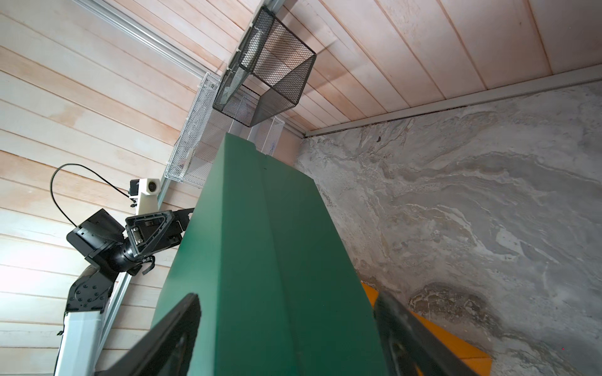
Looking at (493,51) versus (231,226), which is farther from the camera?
(493,51)

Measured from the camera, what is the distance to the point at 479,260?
1.030ft

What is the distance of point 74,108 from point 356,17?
0.78m

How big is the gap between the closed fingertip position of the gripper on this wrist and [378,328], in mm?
41

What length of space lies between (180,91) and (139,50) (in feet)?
0.48

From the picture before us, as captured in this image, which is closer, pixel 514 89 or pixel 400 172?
pixel 514 89

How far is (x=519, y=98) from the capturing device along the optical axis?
33.5cm

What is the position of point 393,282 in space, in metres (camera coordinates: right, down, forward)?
(0.201, 0.176, 0.409)

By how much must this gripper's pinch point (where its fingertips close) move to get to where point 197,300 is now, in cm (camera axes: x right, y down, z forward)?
(-4.1, -0.4, -0.3)

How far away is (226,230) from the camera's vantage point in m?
0.15

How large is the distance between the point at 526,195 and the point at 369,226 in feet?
0.85

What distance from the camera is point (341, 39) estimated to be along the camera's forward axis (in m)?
0.43

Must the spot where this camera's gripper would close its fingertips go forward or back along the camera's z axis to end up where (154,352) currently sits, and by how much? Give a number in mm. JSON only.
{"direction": "back", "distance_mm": 31}

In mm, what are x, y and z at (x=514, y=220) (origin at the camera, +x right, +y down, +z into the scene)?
(316, 45, 297)

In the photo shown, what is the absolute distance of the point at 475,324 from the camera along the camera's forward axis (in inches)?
11.63

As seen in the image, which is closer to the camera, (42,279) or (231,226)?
(231,226)

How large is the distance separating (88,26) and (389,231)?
0.96 meters

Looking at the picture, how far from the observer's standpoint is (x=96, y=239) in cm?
39.0

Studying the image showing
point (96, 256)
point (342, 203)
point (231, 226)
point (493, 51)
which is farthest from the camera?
point (342, 203)

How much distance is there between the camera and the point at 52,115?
0.59 m

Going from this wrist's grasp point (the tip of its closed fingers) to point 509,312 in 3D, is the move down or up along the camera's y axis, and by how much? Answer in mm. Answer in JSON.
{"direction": "down", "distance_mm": 103}

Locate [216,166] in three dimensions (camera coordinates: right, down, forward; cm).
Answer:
(-7.9, -1.9, 22.7)

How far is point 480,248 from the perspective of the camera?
318 mm

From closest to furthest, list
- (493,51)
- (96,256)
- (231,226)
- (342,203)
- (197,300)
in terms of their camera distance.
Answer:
(197,300) < (231,226) < (493,51) < (96,256) < (342,203)

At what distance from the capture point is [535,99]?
31.8 centimetres

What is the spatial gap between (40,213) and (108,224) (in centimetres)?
42.4

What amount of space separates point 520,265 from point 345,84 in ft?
1.53
